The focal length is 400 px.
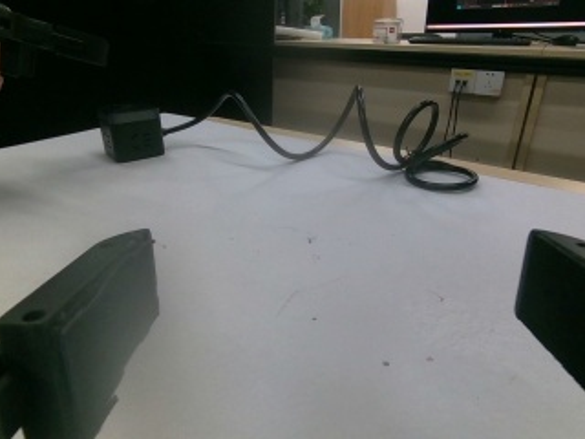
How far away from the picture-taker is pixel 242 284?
0.252 meters

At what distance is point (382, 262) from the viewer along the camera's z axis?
0.270 metres

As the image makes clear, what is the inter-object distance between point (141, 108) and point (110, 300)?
44.4 cm

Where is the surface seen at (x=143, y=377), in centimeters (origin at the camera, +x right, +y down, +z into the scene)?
(-7.0, 7.5, 18.8)

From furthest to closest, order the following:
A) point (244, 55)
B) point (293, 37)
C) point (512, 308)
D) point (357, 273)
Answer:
point (293, 37)
point (244, 55)
point (357, 273)
point (512, 308)

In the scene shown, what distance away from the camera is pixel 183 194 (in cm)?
38.2

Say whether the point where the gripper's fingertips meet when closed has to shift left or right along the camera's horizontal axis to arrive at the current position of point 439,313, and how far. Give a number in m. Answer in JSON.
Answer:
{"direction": "right", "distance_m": 0.072}

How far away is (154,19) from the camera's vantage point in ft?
3.501

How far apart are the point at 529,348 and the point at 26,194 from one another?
1.424 ft

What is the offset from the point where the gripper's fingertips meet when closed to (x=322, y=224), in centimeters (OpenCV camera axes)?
(1.4, -0.3, 21.1)

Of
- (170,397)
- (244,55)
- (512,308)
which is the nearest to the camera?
(170,397)

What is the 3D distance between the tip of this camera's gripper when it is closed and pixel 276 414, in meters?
0.097

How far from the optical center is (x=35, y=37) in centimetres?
31.5

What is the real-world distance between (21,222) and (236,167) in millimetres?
210

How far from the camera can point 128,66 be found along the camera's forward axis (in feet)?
3.423

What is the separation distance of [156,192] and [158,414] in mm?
253

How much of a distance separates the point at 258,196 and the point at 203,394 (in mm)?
221

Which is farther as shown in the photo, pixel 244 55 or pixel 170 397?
pixel 244 55

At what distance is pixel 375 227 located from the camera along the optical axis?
315mm

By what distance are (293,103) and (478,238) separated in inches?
63.08

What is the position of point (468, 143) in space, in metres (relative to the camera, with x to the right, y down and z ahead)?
(0.647, -0.278, 1.443)

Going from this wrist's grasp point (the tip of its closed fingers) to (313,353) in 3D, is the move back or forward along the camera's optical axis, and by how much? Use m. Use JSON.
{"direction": "forward", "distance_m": 0.086}

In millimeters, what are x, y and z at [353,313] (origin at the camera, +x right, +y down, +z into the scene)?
(35, 53, 224)

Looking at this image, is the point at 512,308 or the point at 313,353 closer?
the point at 313,353

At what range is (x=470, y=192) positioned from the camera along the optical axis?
1.219 feet

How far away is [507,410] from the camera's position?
0.166 metres

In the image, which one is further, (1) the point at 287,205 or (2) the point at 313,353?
(1) the point at 287,205
